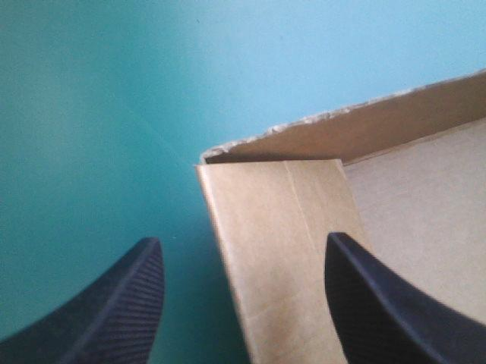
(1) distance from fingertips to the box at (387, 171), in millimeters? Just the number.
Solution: 152
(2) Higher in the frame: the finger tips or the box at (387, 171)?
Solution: the box at (387, 171)
